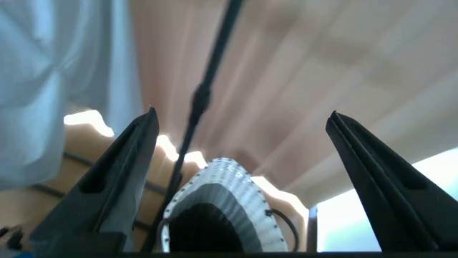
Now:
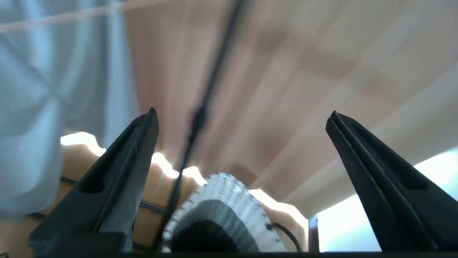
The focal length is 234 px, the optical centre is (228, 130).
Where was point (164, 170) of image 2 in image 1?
[167, 153]
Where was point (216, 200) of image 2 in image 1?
[217, 184]
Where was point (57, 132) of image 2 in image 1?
[60, 106]
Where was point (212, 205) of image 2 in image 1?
[213, 189]
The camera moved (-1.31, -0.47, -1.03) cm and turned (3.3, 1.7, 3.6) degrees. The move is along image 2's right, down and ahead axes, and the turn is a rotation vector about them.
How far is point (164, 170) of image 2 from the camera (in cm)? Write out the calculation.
Same point in image 1: (167, 153)
Lens distortion: small
With the camera's turn undone = (167, 153) rotated by (-3.3, -1.7, -3.6) degrees = (161, 171)
Parallax in x = 161 - 164 = -3 px, too small to triangulate
Depth by eye: about 105.4 cm
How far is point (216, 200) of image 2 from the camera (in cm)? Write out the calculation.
Same point in image 1: (217, 184)
Lens distortion: small
With the camera's turn undone = (217, 184) rotated by (-3.3, -1.7, -3.6) degrees = (214, 199)
Parallax in x = 214 - 216 = -2 px, too small to triangulate
Depth by eye: about 73.6 cm
